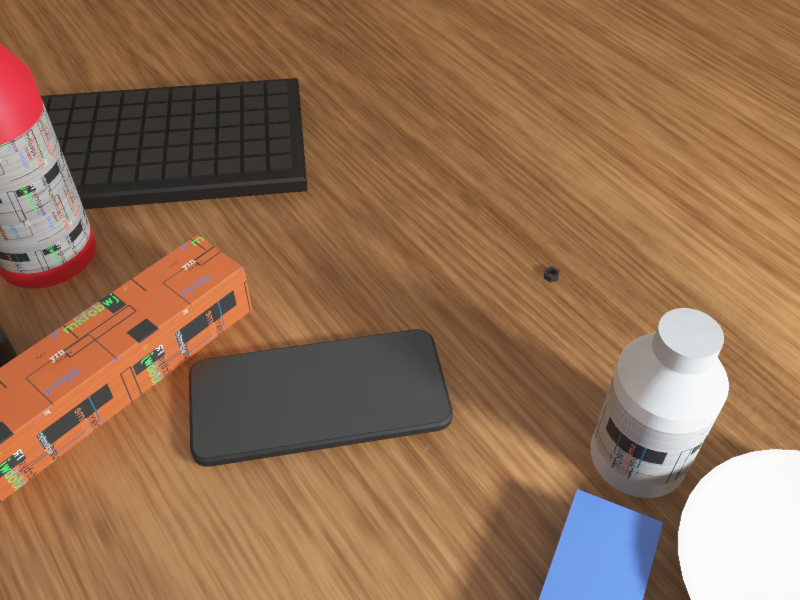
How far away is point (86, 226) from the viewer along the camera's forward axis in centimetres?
56.0

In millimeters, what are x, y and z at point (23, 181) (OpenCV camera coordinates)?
(-223, -70, 492)

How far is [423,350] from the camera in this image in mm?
510

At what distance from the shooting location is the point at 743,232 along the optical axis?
23.30 inches

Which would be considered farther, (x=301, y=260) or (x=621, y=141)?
(x=621, y=141)

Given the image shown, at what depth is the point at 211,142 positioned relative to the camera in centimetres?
62.9

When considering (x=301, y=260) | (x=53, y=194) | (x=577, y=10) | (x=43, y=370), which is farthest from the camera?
(x=577, y=10)

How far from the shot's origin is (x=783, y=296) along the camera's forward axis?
0.552 meters

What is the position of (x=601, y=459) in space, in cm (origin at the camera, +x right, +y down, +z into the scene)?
(11.1, 8.8, 45.6)

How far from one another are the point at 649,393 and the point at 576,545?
8.4 centimetres

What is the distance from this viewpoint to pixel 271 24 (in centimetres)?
77.0

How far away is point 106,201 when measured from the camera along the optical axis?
0.599 meters

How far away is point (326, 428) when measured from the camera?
0.473m

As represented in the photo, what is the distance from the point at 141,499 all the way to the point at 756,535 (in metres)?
0.329

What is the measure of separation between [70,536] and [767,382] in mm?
411

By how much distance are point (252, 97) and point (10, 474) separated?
0.350m

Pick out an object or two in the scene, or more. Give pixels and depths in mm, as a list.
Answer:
- phone (316, 397): 487 mm

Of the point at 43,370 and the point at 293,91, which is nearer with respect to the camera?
the point at 43,370
